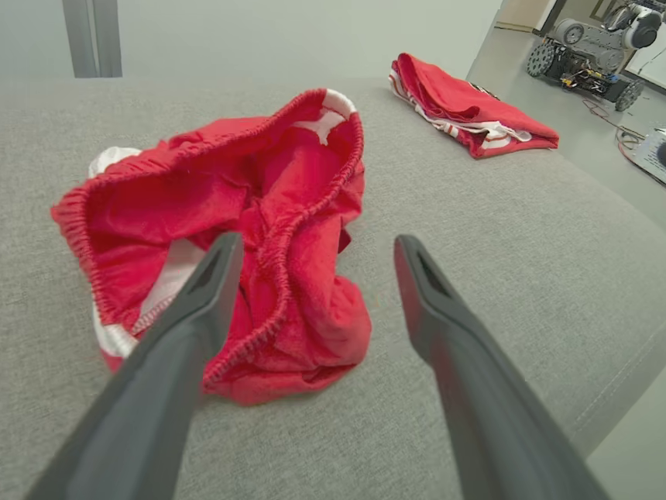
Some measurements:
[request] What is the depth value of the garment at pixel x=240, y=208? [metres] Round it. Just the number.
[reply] 0.20
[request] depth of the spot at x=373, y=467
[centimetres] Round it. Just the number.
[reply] 19
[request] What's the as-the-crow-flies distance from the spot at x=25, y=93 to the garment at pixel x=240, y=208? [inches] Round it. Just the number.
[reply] 11
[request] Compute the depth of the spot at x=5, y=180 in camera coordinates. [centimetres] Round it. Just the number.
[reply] 22
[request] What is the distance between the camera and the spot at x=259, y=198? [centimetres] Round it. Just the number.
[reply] 21
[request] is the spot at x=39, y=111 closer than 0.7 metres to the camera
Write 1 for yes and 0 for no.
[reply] 1
